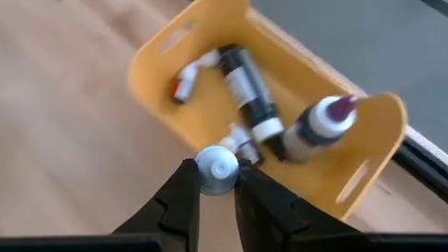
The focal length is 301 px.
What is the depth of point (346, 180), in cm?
24.4
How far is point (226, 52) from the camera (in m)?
0.320
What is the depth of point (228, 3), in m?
0.285
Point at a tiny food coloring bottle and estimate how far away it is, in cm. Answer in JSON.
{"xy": [215, 170], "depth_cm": 9.7}
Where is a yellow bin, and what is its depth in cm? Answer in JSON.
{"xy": [151, 62], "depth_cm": 27.3}
